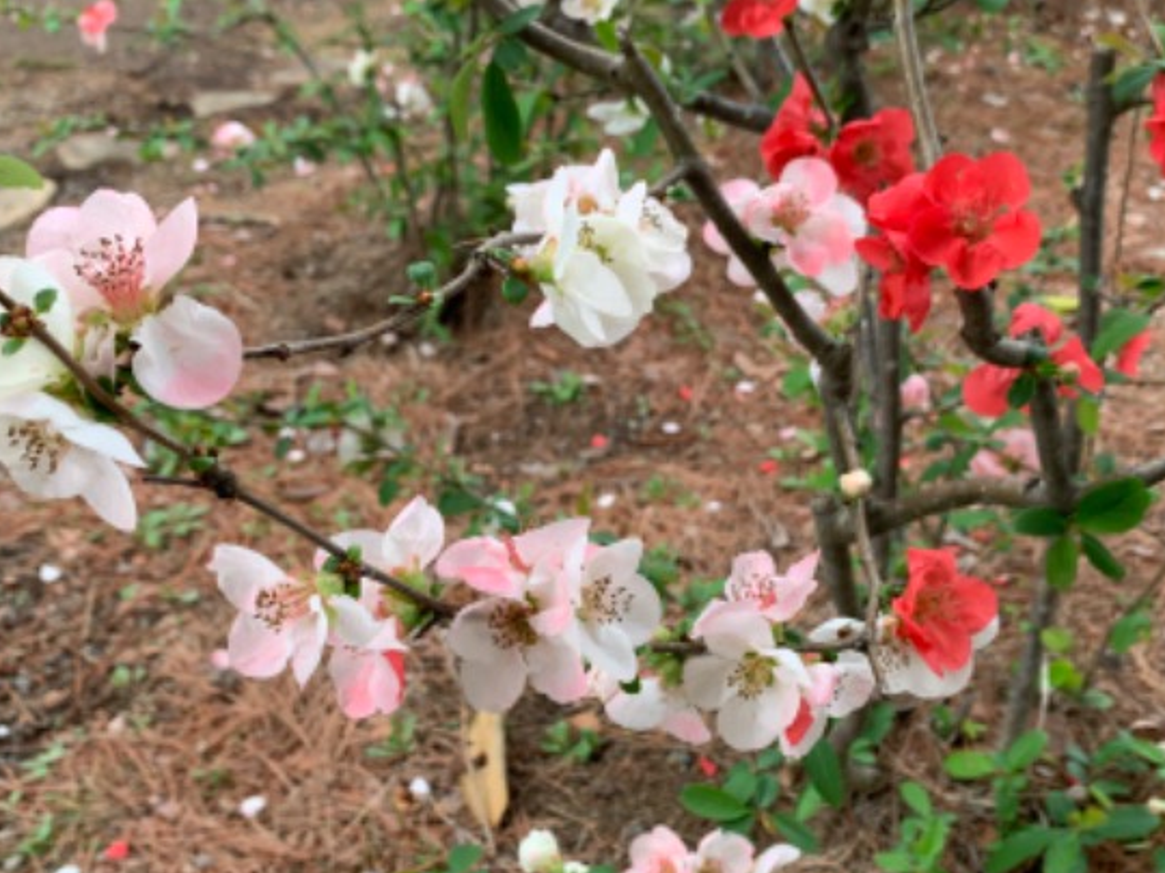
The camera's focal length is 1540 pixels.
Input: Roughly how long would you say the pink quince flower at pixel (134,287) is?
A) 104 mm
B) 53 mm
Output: B
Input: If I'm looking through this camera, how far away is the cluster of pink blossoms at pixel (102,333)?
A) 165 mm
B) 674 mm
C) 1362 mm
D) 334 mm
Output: D
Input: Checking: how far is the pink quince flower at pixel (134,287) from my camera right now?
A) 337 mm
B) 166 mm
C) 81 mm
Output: A
